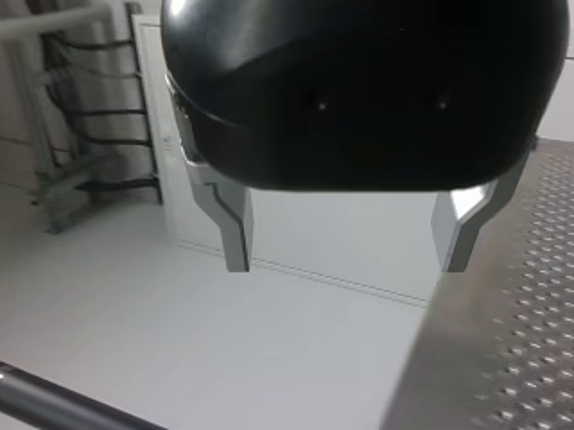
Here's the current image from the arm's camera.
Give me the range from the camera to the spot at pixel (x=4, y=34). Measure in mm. About 1533 millimeters
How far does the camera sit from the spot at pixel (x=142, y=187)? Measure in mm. About 2073 millimeters
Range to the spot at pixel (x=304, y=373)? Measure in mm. About 1277 millimeters
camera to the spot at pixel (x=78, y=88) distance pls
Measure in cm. About 194.8 centimeters
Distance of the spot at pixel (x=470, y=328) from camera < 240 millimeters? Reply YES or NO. NO
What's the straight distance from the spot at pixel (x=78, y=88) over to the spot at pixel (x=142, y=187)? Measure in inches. About 15.9 inches
